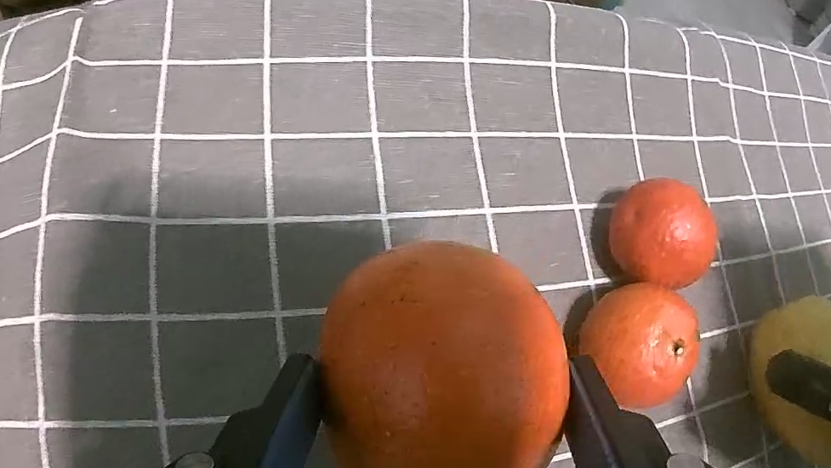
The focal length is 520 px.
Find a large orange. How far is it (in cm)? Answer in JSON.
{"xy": [441, 351], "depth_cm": 9.2}
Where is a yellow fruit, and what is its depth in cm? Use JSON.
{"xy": [815, 328], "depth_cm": 17.9}
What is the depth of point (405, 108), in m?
0.20
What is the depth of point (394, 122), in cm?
20.0
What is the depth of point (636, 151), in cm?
23.2
